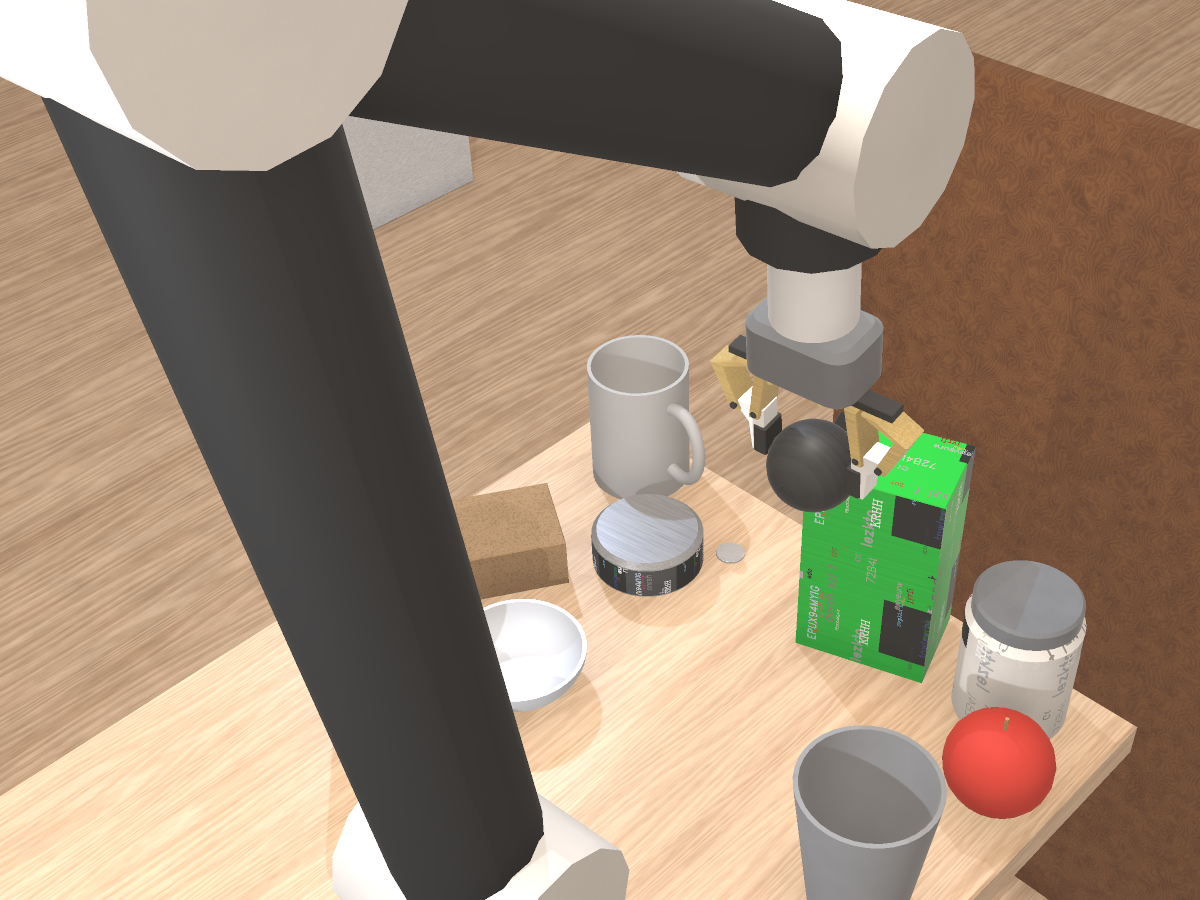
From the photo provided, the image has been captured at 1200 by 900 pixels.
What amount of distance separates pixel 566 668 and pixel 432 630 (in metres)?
0.480

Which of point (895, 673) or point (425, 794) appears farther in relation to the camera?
point (895, 673)

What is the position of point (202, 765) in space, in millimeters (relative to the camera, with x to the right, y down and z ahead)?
(-270, 215, 1026)

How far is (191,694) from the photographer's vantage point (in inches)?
42.37

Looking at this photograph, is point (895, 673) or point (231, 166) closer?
point (231, 166)

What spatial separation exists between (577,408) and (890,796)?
1.637 meters

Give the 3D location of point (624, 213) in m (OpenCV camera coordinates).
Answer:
(0.048, -0.467, 2.978)

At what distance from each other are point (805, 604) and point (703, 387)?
1.490 m

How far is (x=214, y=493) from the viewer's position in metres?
2.377

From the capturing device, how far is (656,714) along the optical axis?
1.044 m

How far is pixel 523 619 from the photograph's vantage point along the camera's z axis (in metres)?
1.093

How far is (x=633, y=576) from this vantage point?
1.115 m

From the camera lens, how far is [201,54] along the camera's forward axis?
384 mm

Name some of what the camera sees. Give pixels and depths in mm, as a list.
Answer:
- ball (809, 465): 885 mm
- cup (866, 807): 918 mm

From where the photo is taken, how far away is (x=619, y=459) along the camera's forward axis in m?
1.191

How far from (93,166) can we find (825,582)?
69.5 cm

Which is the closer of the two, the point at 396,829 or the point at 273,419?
the point at 273,419

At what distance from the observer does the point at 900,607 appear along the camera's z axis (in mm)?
1020
